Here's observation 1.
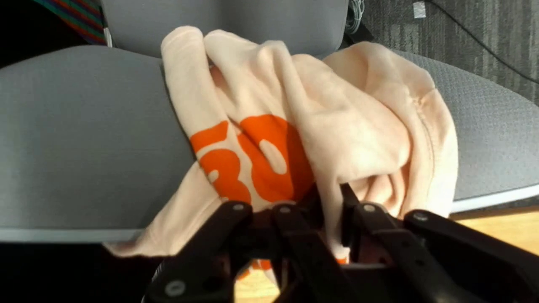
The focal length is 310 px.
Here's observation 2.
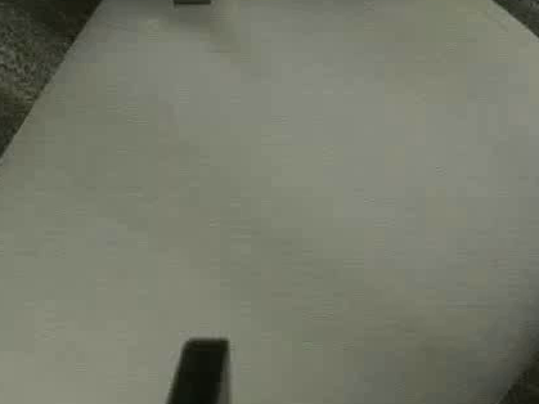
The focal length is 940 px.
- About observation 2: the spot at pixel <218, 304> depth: 771 millimetres.
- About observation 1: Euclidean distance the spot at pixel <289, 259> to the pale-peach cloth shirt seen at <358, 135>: 80 millimetres.
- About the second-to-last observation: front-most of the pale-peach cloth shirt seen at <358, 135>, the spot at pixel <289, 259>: The spot at pixel <289, 259>.
